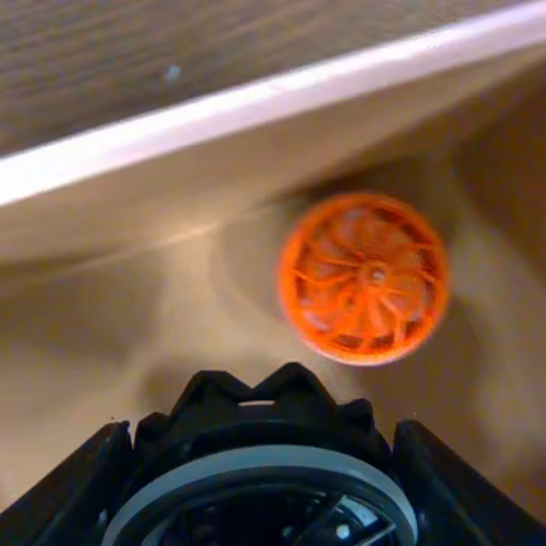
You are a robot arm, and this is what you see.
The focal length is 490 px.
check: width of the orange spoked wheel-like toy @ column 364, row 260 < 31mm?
No.
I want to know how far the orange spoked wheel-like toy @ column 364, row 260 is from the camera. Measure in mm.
146mm.
